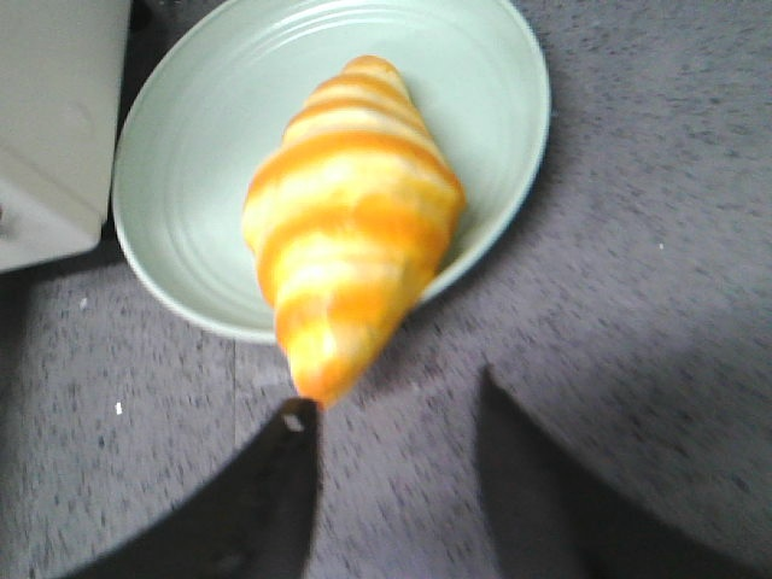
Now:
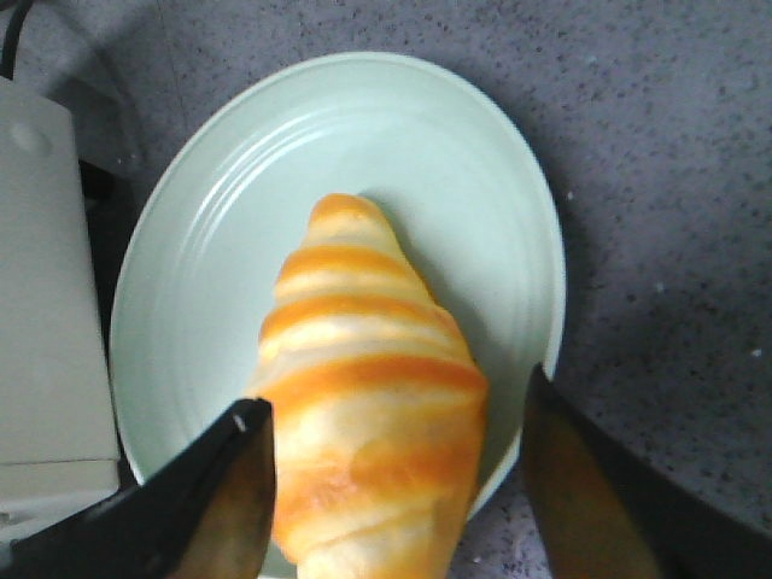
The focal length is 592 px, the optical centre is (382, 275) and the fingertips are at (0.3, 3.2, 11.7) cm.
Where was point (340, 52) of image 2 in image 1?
out of view
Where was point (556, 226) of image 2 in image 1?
[544, 121]
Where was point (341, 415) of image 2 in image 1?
[360, 164]
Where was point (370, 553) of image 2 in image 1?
[352, 272]
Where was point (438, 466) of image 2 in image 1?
[418, 234]
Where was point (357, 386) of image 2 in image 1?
[379, 149]
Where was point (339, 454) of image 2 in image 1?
[348, 194]
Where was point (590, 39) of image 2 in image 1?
[600, 9]
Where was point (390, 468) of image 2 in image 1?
[384, 216]
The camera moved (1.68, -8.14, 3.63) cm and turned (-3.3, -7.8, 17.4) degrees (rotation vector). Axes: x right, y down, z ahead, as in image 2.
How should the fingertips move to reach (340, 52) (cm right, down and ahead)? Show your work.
In image 1: out of view, so can't triangulate
Estimated depth ≈ 27.3 cm
Right of the camera = (x - centre x) · depth / focal length = (340 - 382) · 27.3 / 592 = -1.9 cm
Down from the camera = (y - centre y) · depth / focal length = (52 - 275) · 27.3 / 592 = -10.3 cm
Offset = (right, down, depth) - fingertips = (-1.9, -10.3, 27.3) - (0.3, 3.2, 11.7) = (-2.2, -13.5, 15.6) cm
If I closed now, would that point be between the fingertips? no
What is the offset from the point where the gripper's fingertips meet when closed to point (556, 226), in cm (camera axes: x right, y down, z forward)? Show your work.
In image 1: (544, 121)
Lens distortion: small
Corrected for the turn = (544, 121) rotated by (3.3, 7.8, -17.4) degrees = (574, 20)
Disparity in y = 20 - 226 = -206 px
Pixels from centre = 20 - 275 = -255 px
Depth = (focal length · move down - pixels from centre · move ahead) / disparity = (592 · (-8.14) - (-255) · 3.63) / (-206) = (-4818.88 - (-925.65)) / (-206) = -3893.23 / (-206) = 18.9 cm
Right of the camera = (x - centre x) · depth / focal length = (556 - 382) · 18.9 / 592 = 5.6 cm
Down from the camera = (y - centre y) · depth / focal length = (226 - 275) · 18.9 / 592 = -1.6 cm
Offset = (right, down, depth) - fingertips = (5.6, -1.6, 18.9) - (0.3, 3.2, 11.7) = (5.3, -4.8, 7.2) cm
If I closed now, would that point be between the fingertips? no
